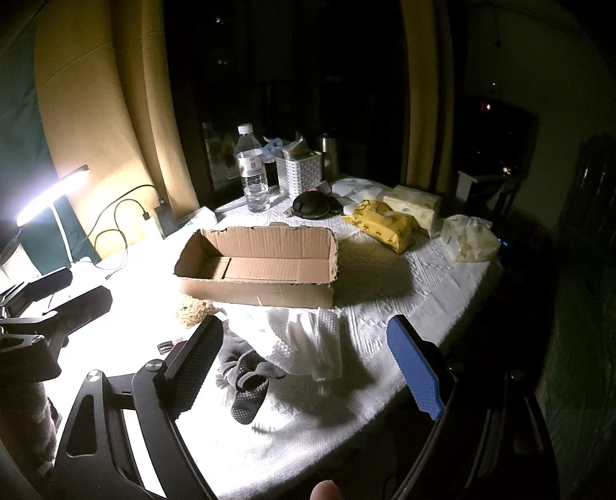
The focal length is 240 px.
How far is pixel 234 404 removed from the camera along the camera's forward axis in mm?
211

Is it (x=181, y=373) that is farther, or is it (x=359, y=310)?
(x=359, y=310)

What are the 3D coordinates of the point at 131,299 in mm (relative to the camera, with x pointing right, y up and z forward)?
(-348, -96, 374)

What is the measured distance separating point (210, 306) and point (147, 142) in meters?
0.373

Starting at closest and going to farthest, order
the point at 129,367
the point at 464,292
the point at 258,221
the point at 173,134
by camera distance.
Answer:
1. the point at 129,367
2. the point at 464,292
3. the point at 173,134
4. the point at 258,221

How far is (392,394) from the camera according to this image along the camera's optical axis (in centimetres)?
24.8

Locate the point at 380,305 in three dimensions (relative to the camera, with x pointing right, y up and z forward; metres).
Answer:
(0.120, -0.086, 0.362)

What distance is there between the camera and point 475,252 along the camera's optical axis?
1.319 feet

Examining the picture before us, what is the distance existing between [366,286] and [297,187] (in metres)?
0.341

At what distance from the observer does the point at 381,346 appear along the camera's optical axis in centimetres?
30.7

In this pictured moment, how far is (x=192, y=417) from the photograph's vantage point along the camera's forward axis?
22.5 centimetres

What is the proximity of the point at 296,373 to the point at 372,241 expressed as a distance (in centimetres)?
32.5

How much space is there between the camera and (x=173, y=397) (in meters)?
0.063

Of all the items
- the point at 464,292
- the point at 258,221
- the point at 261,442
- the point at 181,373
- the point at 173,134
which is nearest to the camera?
the point at 181,373

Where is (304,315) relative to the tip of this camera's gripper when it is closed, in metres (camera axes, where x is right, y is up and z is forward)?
(-0.002, -0.055, 0.202)

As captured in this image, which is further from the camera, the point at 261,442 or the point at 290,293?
the point at 290,293

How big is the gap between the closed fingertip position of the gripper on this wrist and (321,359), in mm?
184

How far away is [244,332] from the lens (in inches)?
10.77

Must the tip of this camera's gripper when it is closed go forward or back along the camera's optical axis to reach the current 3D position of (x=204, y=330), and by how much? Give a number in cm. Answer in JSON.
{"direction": "back", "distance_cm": 3.1}

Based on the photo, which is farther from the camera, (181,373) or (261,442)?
(261,442)

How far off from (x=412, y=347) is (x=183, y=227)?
1.851ft

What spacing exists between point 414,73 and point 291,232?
0.719 meters

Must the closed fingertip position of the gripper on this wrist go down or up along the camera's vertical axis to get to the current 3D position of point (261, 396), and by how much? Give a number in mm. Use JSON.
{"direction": "down", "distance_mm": 113}

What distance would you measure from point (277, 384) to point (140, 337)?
0.249 meters

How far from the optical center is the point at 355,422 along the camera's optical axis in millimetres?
226

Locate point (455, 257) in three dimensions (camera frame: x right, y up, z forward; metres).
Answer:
(0.306, -0.012, 0.417)

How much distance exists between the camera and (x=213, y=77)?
44.8 cm
